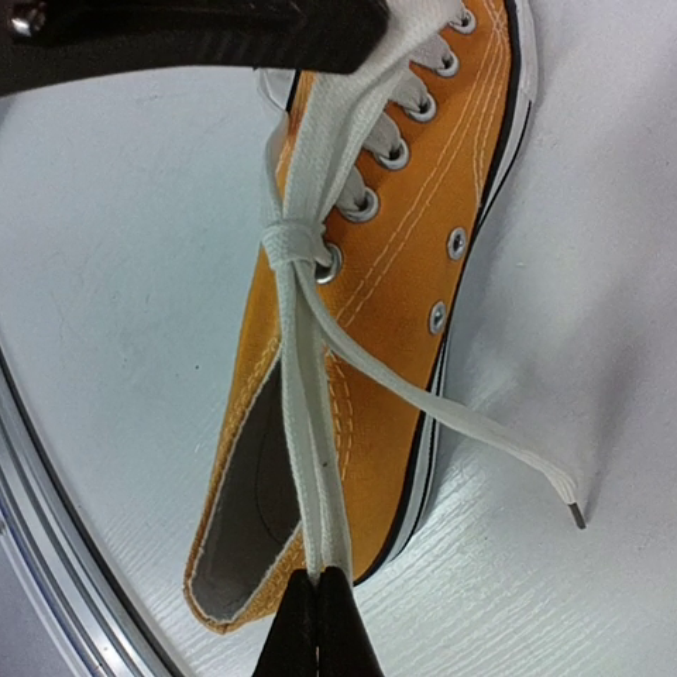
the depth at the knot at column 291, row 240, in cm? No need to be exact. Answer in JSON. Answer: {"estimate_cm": 10}
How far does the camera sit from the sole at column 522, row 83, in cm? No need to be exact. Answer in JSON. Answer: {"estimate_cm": 13}
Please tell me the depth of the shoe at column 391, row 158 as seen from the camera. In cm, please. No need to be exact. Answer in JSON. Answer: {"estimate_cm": 12}
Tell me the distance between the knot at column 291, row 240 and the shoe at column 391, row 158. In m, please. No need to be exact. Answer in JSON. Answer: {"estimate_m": 0.04}
